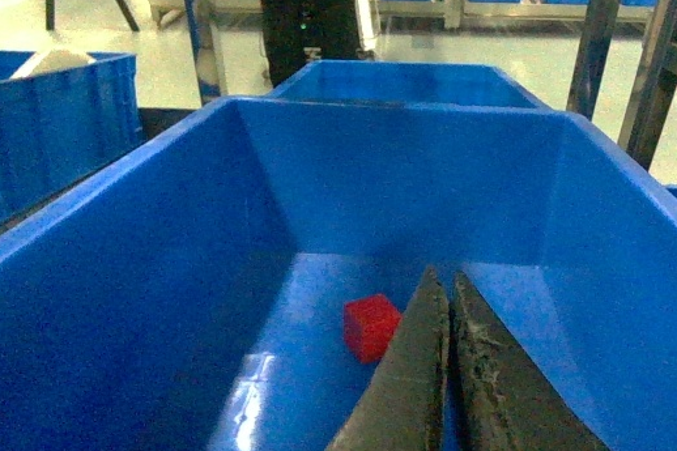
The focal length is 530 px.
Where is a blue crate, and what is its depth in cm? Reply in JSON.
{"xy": [41, 130], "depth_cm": 68.9}
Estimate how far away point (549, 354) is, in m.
0.438
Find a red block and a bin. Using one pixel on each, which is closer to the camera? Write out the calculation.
Red block: at (373, 318), depth ≈ 41.4 cm
Bin: at (326, 80), depth ≈ 92.2 cm
Comparison: 41.4 < 92.2
Answer: red block
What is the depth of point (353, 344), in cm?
42.3
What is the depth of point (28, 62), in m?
0.848
